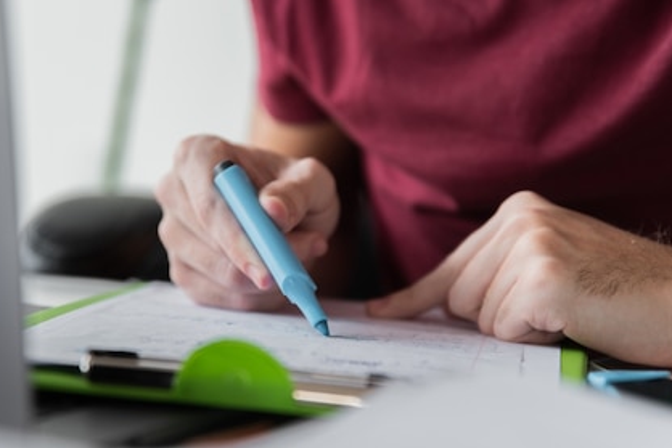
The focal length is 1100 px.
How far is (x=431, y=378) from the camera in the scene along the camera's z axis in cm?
54

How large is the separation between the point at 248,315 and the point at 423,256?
397 millimetres

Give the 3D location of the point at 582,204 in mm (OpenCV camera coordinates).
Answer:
(214, -17, 969)

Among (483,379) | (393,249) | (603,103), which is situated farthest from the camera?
(393,249)

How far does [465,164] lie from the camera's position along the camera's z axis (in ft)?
3.27

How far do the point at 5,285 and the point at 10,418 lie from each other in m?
0.05

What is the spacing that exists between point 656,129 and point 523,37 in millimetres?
137

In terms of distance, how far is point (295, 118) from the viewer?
44.8 inches

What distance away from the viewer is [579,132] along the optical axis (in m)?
0.95

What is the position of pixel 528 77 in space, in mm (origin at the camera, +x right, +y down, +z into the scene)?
(165, -126, 961)

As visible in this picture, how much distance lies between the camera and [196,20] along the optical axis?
92.8 inches

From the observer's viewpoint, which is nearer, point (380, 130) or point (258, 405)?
point (258, 405)

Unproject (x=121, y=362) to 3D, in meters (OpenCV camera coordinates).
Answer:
(-0.10, 0.07, 0.52)

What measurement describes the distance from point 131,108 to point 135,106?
115 mm

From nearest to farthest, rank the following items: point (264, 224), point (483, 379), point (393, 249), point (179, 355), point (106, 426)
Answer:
1. point (483, 379)
2. point (106, 426)
3. point (179, 355)
4. point (264, 224)
5. point (393, 249)

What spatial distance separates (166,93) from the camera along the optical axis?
239 centimetres

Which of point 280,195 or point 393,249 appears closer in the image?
point 280,195

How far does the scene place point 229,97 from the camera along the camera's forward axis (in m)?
2.36

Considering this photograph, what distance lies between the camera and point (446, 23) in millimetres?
995

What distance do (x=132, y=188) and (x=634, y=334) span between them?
1.85 m

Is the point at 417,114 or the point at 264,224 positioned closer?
the point at 264,224

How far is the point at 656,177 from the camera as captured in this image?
0.96m

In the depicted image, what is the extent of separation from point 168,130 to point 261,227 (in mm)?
1756
